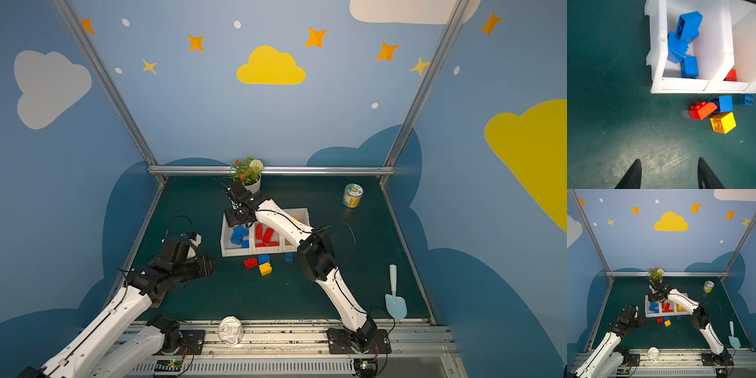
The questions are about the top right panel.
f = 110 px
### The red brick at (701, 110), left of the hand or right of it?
Right

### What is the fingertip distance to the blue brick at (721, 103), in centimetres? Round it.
18 centimetres

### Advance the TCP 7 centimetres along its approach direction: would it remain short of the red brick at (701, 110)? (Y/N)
Y

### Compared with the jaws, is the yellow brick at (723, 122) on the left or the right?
Right

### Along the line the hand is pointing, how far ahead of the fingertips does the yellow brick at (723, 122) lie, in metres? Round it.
0.12 metres

